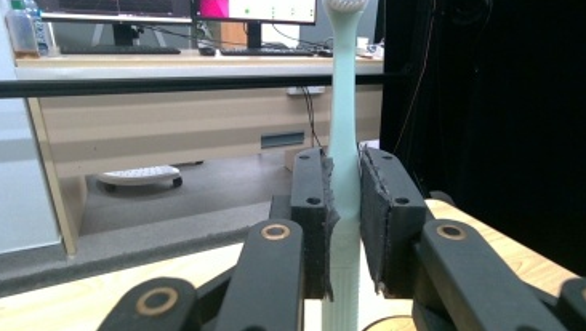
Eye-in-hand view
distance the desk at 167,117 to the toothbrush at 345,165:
1.42 m
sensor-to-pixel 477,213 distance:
1.45 m
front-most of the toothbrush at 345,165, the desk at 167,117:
the toothbrush
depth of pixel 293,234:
0.07 m
